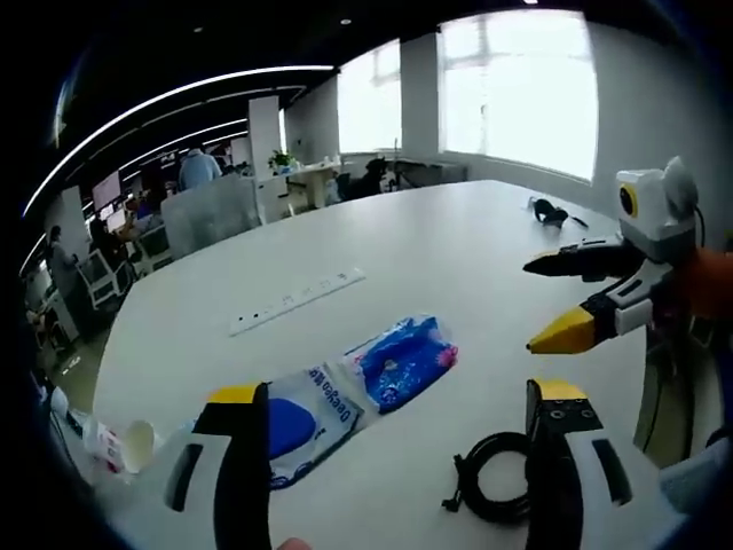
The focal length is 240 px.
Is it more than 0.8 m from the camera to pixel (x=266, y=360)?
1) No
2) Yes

1

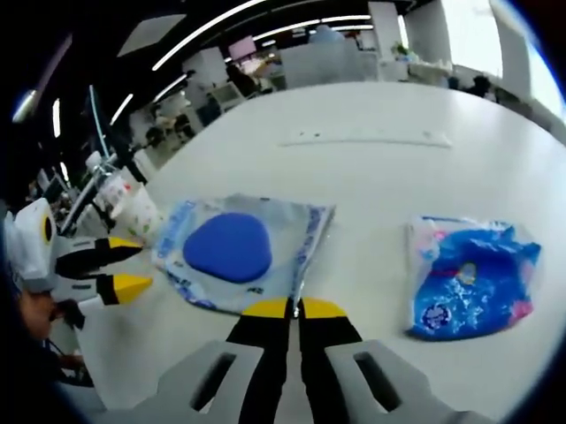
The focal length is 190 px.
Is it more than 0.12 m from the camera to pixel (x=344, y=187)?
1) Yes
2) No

1

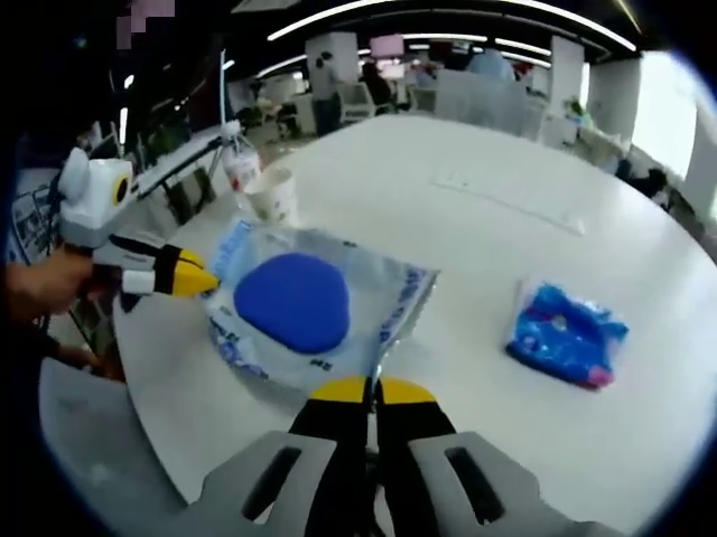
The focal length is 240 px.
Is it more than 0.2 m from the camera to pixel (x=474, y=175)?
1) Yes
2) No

1

